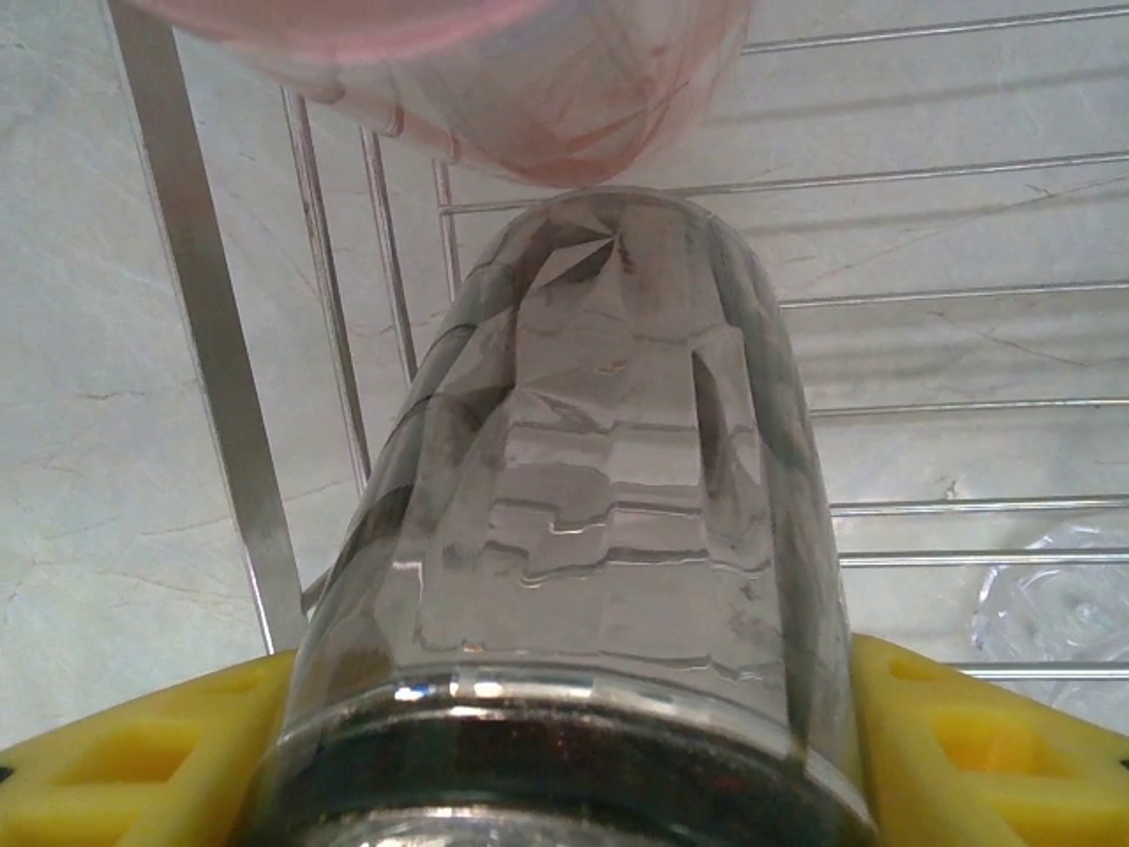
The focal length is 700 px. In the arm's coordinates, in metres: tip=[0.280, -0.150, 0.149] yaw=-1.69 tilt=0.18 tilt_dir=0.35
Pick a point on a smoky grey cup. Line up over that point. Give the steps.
Smoky grey cup: pixel (600, 530)
Where the gripper would land: (590, 415)
Gap right in the image ~ 0.005 m
Gap up in the image ~ 0.030 m (measured in the arm's xy plane; from this camera angle, the point appears below the landing spot)
Image right, in the arm's axes = (cos(yaw), sin(yaw)) = (cos(-1.69), sin(-1.69)) = (-0.119, -0.993)
Image up, in the arm's axes = (-sin(yaw), cos(yaw)) = (0.993, -0.119)
Move = gap right * image right + gap up * image up = 0.005 * (-0.119, -0.993) + 0.030 * (0.993, -0.119) = (0.029, -0.009) m
New position = tip + move = (0.280, -0.150) + (0.029, -0.009) = (0.309, -0.159) m
Distance to move = sqrt(0.029**2 + (-0.009)**2) = 0.030 m
Already lined up (within 0.02 m)? 0.030 >= 0.02, so no
